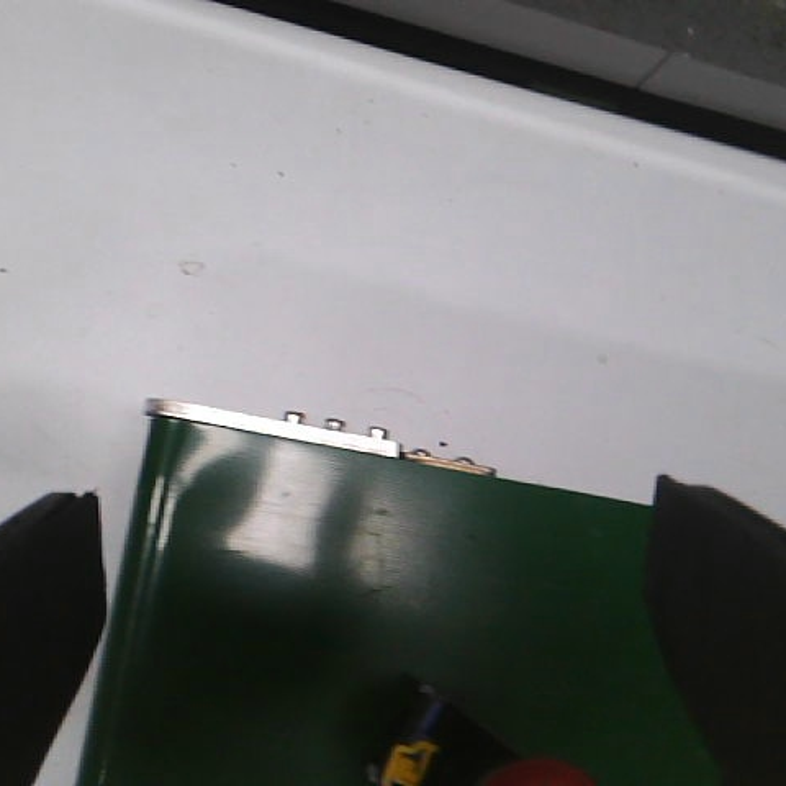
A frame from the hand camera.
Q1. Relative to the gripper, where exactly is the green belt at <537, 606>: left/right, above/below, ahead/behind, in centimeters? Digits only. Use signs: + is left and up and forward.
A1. [-5.4, -9.3, 11.7]

